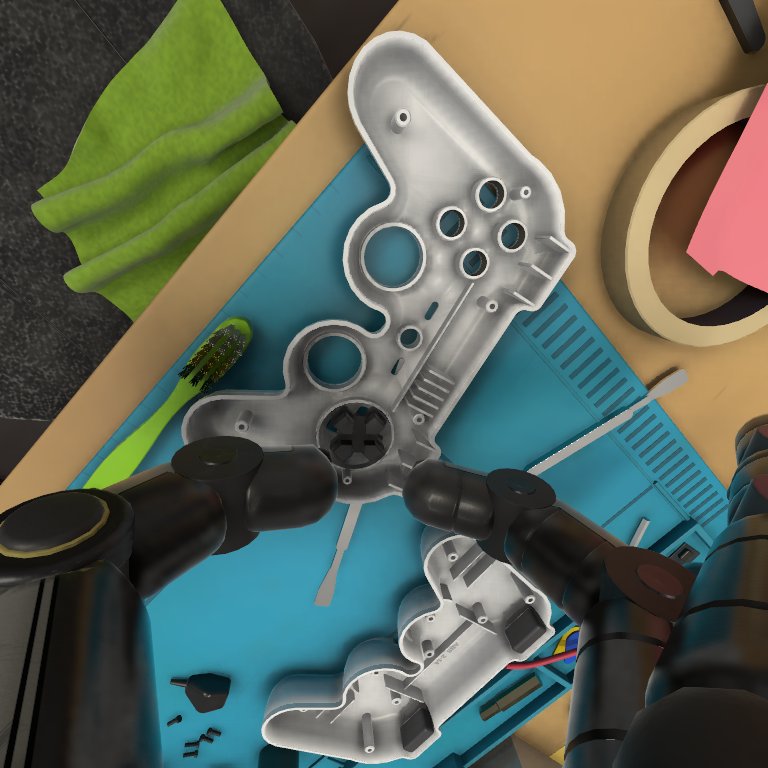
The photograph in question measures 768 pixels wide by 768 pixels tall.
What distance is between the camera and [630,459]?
0.683 feet

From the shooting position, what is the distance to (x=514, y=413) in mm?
189

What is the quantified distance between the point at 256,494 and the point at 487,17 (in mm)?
169

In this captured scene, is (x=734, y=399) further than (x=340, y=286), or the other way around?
(x=734, y=399)

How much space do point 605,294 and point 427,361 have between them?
8.3 centimetres

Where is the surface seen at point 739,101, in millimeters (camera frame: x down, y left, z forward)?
(-97, -122, 142)

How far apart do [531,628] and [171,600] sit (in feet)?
0.593

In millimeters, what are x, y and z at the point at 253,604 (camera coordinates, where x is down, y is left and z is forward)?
(110, 65, 207)

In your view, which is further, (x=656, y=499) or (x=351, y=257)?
(x=656, y=499)

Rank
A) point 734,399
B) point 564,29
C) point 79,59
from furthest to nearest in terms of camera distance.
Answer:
point 79,59 > point 734,399 > point 564,29

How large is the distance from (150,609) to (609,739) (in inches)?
8.10

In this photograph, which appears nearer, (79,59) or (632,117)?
(632,117)

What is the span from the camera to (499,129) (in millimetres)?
132

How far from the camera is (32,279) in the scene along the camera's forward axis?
39.1 centimetres

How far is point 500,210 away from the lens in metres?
0.153

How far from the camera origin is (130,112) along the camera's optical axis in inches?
13.91

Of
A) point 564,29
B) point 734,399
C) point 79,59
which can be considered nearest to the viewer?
point 564,29

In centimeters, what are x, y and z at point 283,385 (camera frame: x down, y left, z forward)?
(0.1, 4.1, 16.8)

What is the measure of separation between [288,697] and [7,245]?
17.45 inches

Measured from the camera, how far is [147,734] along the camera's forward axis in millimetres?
62

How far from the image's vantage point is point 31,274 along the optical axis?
1.278 ft

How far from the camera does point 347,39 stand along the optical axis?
74.1 centimetres

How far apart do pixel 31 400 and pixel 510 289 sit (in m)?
0.497
